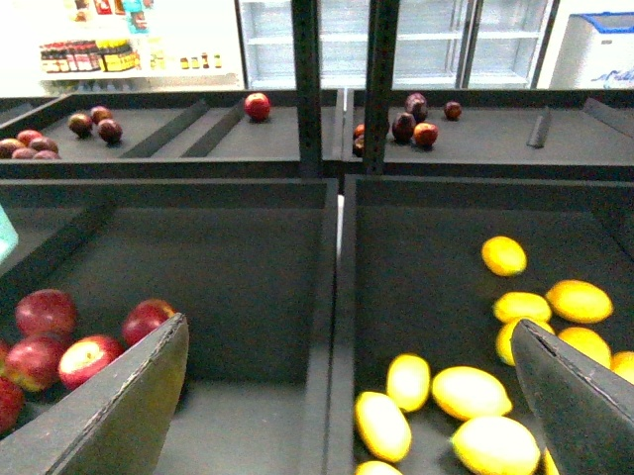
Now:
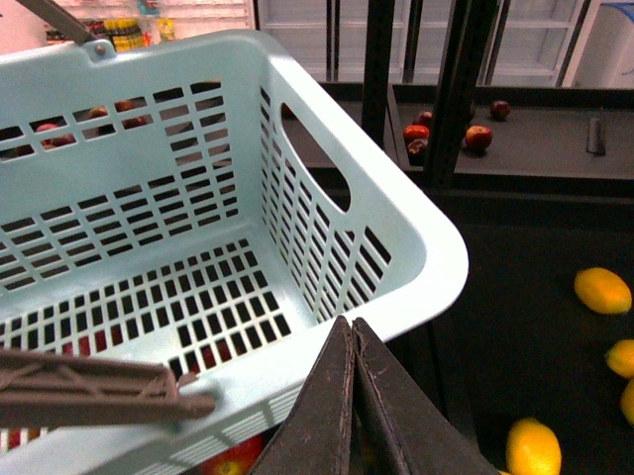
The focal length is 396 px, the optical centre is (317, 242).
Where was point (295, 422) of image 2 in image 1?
on the gripper
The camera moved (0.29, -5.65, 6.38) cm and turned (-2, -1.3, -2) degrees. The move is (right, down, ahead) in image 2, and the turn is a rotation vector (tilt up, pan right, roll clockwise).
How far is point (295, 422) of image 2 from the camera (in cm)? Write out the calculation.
Same point in image 1: it moves with the camera, so can't triangulate
Depth ≈ 6.5 cm
